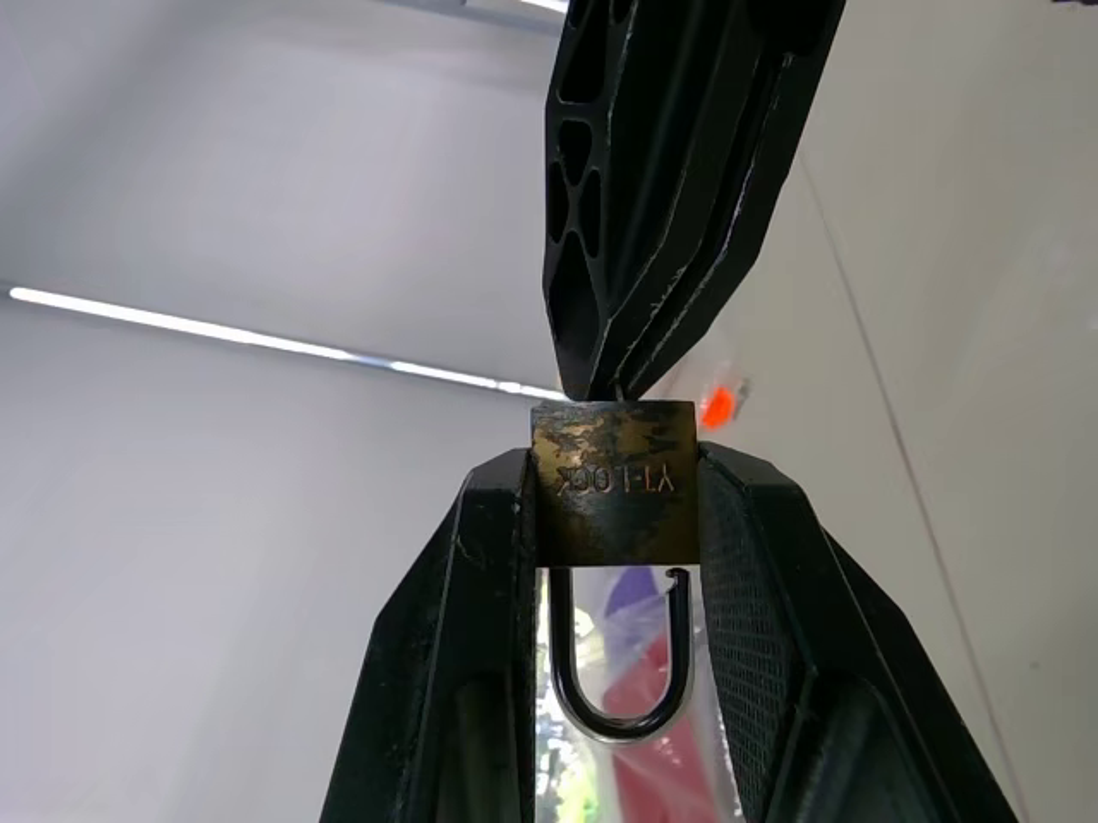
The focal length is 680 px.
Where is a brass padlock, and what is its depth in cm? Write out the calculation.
Position in the image: (615, 463)
Edge pixels: (613, 401), (617, 564)
Span in the image = √((617 − 613)² + (564 − 401)²) = 163 px
True span ≈ 2.3 cm
Distance = focal length × true span ÷ span in the image = 680 × 2.3 ÷ 163 = 9.6 cm
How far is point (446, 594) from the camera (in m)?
0.07
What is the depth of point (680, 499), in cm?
9.5
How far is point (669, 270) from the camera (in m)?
0.09
